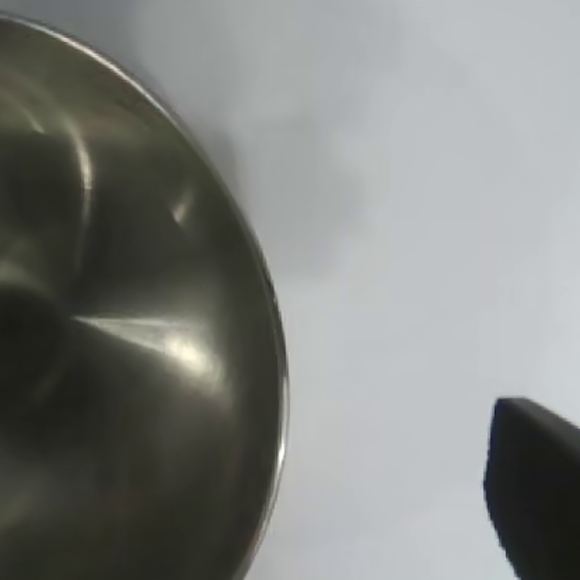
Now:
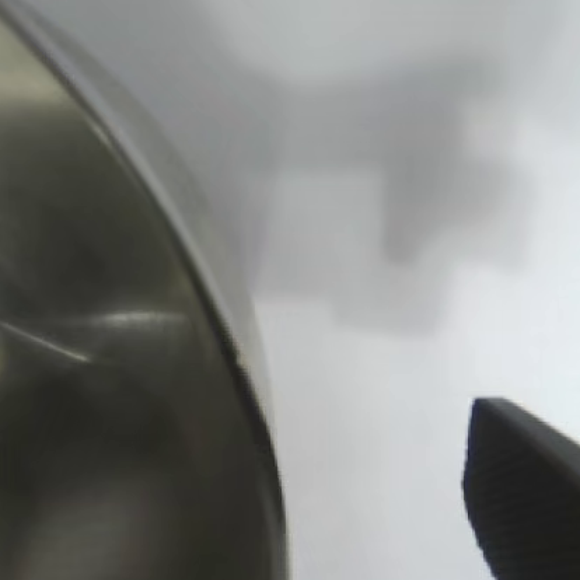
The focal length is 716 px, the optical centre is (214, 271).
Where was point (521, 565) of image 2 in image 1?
on the gripper
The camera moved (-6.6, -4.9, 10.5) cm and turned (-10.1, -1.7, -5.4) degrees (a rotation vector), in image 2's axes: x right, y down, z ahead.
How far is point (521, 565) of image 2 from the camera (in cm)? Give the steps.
Match in image 1: it moves with the camera, so can't triangulate
Estimated depth ≈ 10.3 cm
